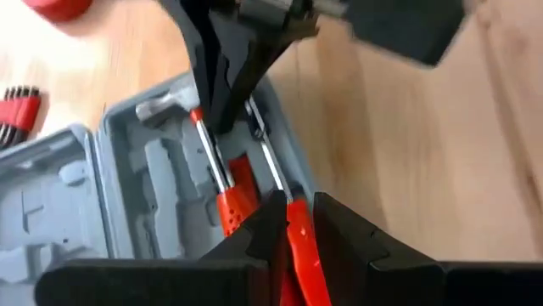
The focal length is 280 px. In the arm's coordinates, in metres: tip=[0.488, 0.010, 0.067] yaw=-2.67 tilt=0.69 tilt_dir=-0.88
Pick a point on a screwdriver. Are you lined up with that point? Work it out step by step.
Screwdriver: pixel (300, 233)
Where the gripper would land if lowered vertically: (306, 215)
Gap right in the picture ≈ -0.004 m
Gap up in the picture ≈ -0.009 m
Picture right, in the arm's axes = (cos(yaw), sin(yaw)) = (cos(-2.67), sin(-2.67)) = (-0.891, -0.454)
Picture up, in the arm's axes = (-sin(yaw), cos(yaw)) = (0.454, -0.891)
Move = gap right × picture right + gap up × picture up = -0.004 × (-0.891, -0.454) + (-0.009) × (0.454, -0.891) = (-0.001, 0.010) m
Goal = tip + move = (0.488, 0.010) + (-0.001, 0.010) = (0.487, 0.020) m
Length of the move = √((-0.001)² + 0.010²) = 0.010 m
Lined up (within 0.02 m)? 0.010 < 0.02, so yes
